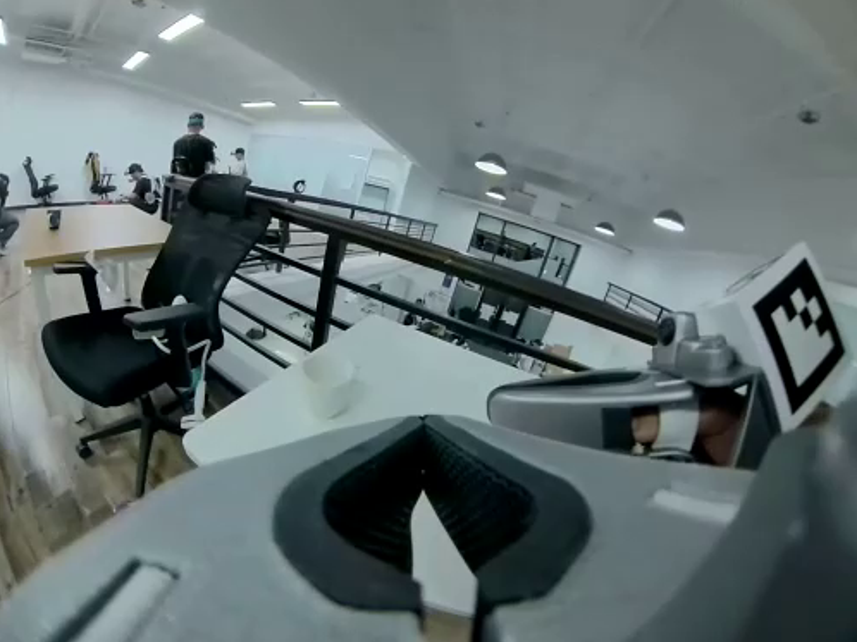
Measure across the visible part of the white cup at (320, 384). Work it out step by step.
Physical size ≈ 6.8 cm
Opposite edges: (304, 381), (350, 390)
Size in the image = √((350 - 304)² + (390 - 381)²) = 47 px
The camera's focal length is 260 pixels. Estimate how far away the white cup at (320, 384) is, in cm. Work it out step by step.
Distance = focal length × physical size / size in the image = 260 × 6.8 / 47 = 37.6 cm
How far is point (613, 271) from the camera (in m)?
6.468
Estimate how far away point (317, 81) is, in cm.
206.4
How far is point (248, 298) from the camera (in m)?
2.158
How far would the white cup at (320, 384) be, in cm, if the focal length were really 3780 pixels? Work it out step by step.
Distance = focal length × physical size / size in the image = 3780 × 6.8 / 47 = 546.9 cm
